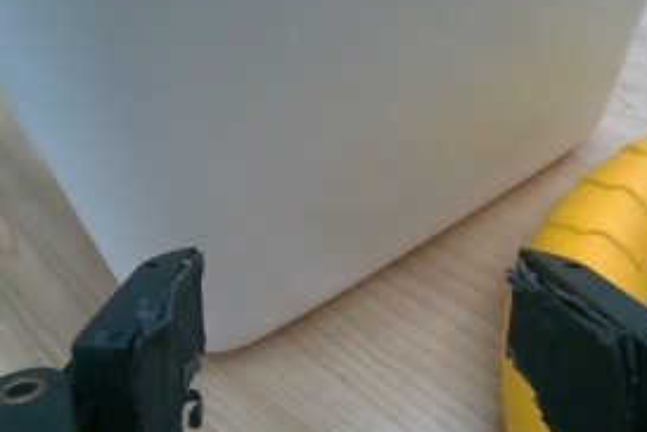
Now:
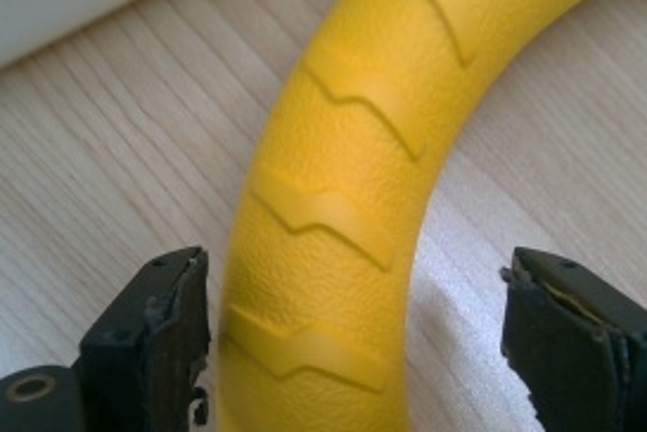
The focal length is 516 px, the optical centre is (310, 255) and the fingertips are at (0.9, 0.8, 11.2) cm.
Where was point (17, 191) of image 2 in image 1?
[294, 417]
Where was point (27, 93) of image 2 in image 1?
[291, 348]
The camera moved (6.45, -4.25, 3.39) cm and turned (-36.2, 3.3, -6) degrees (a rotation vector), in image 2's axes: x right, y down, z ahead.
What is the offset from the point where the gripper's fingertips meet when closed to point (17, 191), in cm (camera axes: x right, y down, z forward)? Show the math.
In image 1: (294, 417)
Lens distortion: small
With the camera's turn undone = (294, 417) rotated by (36.2, -3.3, 6) degrees = (264, 76)
Shift in x = 264 − 17 = 247 px
Pixels from centre = 264 − 310 = -46 px
Depth = (focal length × move right − pixels from centre × move ahead) ÷ shift = (516 × 6.45 − (-46) × 3.39) ÷ 247 = (3328.2 − (-155.94)) ÷ 247 = 3484.14 ÷ 247 = 14.1 cm
Right of the camera = (x − centre x) × depth ÷ focal length = (17 − 310) × 14.1 ÷ 516 = -8.0 cm
Down from the camera = (y − centre y) × depth ÷ focal length = (191 − 255) × 14.1 ÷ 516 = -1.7 cm
From the fingertips = (right, down, depth) − fingertips = (-8.0, -1.7, 14.1) − (0.9, 0.8, 11.2) = (-8.9, -2.5, 2.9) cm
Between the fingers? no
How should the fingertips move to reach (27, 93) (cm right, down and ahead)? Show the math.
In image 1: (291, 348)
Lens distortion: small
With the camera's turn undone = (291, 348) rotated by (36.2, -3.3, 6) degrees = (265, -1)
Shift in x = 265 − 27 = 238 px
Pixels from centre = 265 − 310 = -45 px
Depth = (focal length × move right − pixels from centre × move ahead) ÷ shift = (516 × 6.45 − (-45) × 3.39) ÷ 238 = (3328.2 − (-152.55)) ÷ 238 = 3480.75 ÷ 238 = 14.6 cm
Right of the camera = (x − centre x) × depth ÷ focal length = (27 − 310) × 14.6 ÷ 516 = -8.0 cm
Down from the camera = (y − centre y) × depth ÷ focal length = (93 − 255) × 14.6 ÷ 516 = -4.6 cm
From the fingertips = (right, down, depth) − fingertips = (-8.0, -4.6, 14.6) − (0.9, 0.8, 11.2) = (-8.9, -5.4, 3.4) cm
Between the fingers? no
